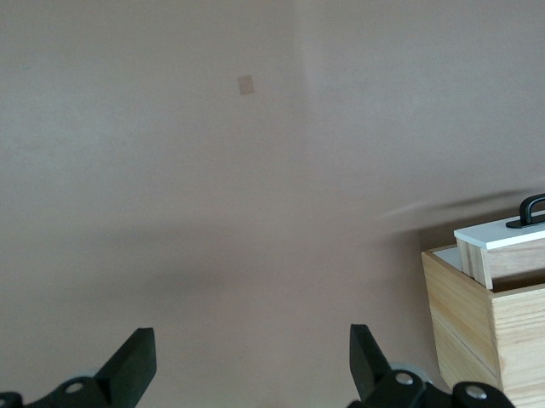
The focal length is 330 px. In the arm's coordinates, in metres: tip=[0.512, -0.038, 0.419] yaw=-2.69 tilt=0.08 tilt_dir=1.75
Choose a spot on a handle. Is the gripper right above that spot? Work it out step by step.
Handle: pixel (526, 220)
Where the gripper would land: (275, 202)
Error right in the picture ≈ 0.331 m
Error up in the picture ≈ -0.004 m
Picture right, in the arm's axes = (cos(yaw), sin(yaw)) = (cos(-2.69), sin(-2.69)) = (-0.900, -0.436)
Picture up, in the arm's axes = (-sin(yaw), cos(yaw)) = (0.436, -0.900)
Move = error right × picture right + error up × picture up = 0.331 × (-0.900, -0.436) + (-0.004) × (0.436, -0.900) = (-0.300, -0.141) m
Goal = tip + move = (0.512, -0.038) + (-0.300, -0.141) = (0.212, -0.179) m
Length of the move = √((-0.300)² + (-0.141)²) = 0.331 m
Lined up (within 0.02 m)? 0.331 ≥ 0.02, so no
